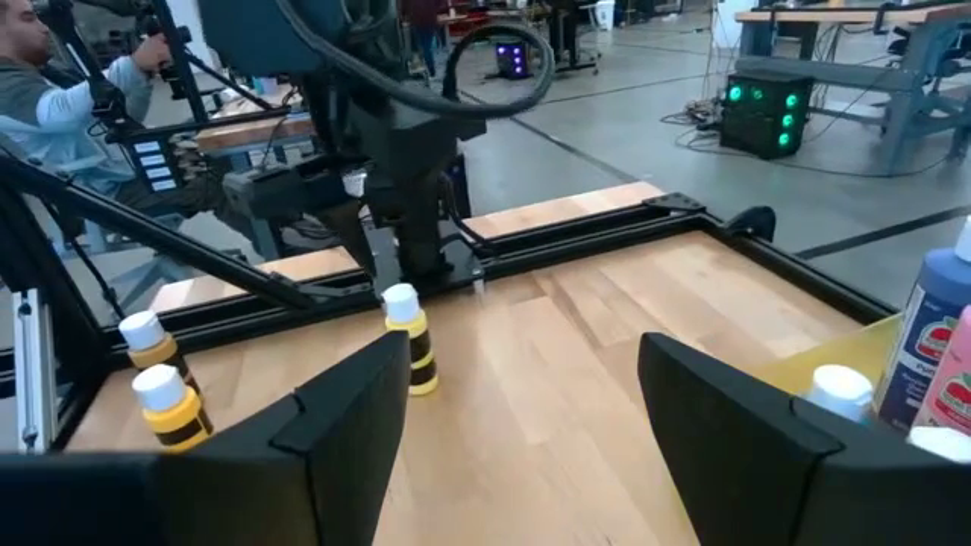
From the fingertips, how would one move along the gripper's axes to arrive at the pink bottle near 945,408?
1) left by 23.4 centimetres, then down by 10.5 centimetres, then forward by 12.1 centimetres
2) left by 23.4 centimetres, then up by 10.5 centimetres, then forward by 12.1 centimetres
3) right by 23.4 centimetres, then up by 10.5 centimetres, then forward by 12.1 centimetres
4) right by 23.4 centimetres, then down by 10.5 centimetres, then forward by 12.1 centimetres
4) right by 23.4 centimetres, then down by 10.5 centimetres, then forward by 12.1 centimetres
